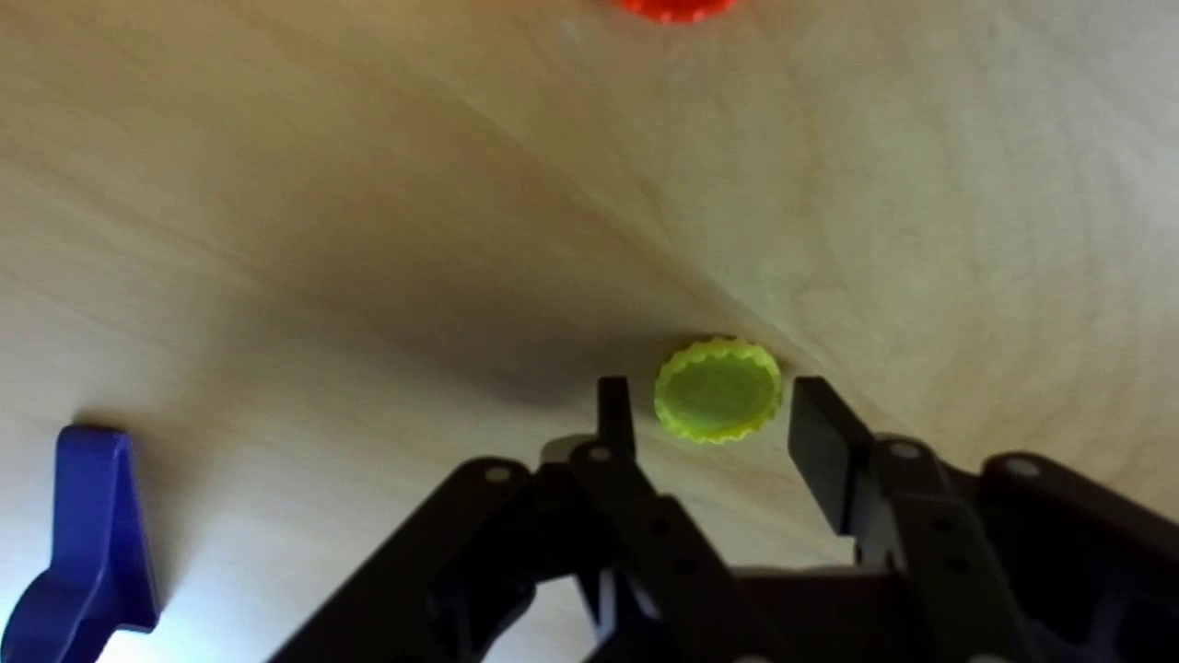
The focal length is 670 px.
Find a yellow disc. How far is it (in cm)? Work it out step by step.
Location: (718, 385)
Opposite edges: (655, 391), (782, 391)
Span in the image = 782 - 655 = 127 px
True span ≈ 3.2 cm
Distance = focal length × true span / span in the image = 670 × 3.2 / 127 = 16.9 cm
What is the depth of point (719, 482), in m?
0.198
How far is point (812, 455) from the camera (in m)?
0.153
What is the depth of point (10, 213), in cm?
14.0
